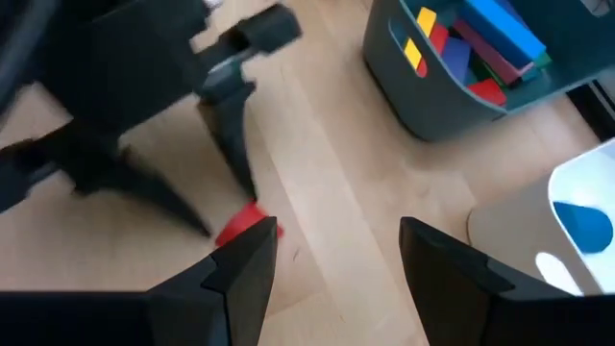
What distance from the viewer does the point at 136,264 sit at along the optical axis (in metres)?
0.189

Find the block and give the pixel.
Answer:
(244, 226)

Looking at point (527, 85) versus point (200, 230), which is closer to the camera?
point (200, 230)

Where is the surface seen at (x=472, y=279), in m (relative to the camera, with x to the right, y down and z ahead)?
(0.034, 0.022, 0.064)

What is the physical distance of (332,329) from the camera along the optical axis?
197 millimetres

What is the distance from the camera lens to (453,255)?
2.91 inches

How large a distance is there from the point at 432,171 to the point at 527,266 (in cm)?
9.1

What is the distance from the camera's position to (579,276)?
15.7 cm

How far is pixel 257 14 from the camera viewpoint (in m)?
0.165

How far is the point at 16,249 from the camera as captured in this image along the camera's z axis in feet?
0.591

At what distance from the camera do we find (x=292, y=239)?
0.211 m

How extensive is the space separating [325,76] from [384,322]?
0.192m

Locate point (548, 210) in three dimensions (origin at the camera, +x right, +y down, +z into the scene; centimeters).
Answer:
(12.8, 1.9, 16.4)

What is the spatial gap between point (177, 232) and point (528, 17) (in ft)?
1.222

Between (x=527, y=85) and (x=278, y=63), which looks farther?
(x=527, y=85)

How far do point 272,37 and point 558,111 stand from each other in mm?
289

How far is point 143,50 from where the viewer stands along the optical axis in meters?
0.105

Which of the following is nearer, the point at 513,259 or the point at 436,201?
the point at 513,259
